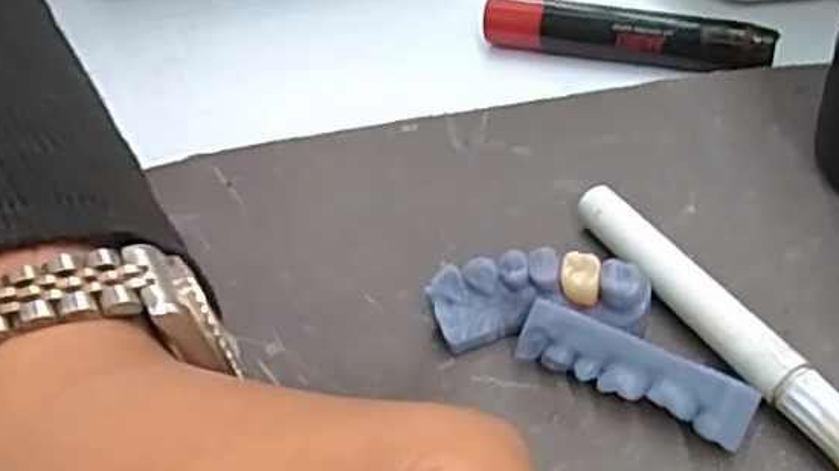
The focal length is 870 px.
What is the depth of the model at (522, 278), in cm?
20.2
